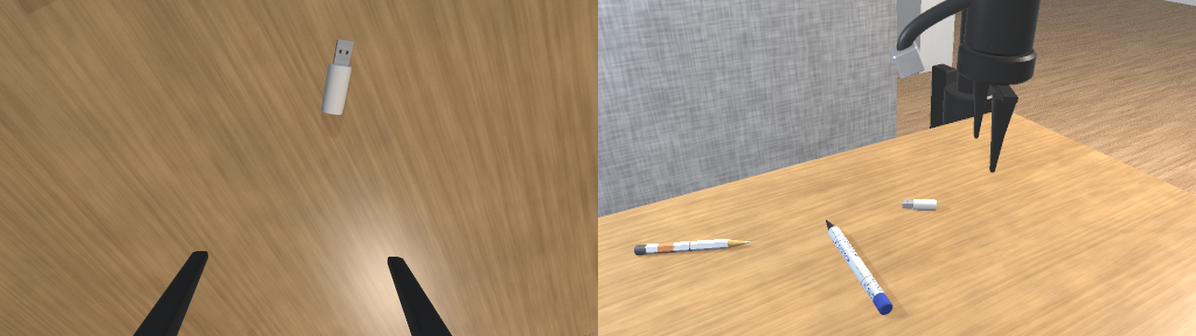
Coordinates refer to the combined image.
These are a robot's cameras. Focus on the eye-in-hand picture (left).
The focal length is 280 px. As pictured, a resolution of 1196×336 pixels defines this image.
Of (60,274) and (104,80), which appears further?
(60,274)

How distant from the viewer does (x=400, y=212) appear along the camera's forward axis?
191 millimetres

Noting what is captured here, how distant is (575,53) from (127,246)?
1.003ft

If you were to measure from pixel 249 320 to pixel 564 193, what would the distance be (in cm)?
24.9

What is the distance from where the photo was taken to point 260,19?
145 millimetres

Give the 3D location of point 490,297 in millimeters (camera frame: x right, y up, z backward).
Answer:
(153, -104, -221)

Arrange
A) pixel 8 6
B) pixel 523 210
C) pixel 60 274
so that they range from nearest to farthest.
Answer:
pixel 8 6, pixel 523 210, pixel 60 274

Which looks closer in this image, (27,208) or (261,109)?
(261,109)

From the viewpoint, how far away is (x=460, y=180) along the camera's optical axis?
0.181 metres

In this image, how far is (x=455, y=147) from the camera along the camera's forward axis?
173 mm

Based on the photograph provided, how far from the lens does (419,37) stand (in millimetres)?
148

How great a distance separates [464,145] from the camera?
172 millimetres

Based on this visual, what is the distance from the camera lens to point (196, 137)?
170 millimetres

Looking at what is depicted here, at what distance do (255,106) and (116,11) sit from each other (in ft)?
0.280

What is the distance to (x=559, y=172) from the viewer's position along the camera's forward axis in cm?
17.9

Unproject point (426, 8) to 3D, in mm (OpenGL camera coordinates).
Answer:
(66, 83, -143)

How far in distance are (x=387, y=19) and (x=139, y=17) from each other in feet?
0.426
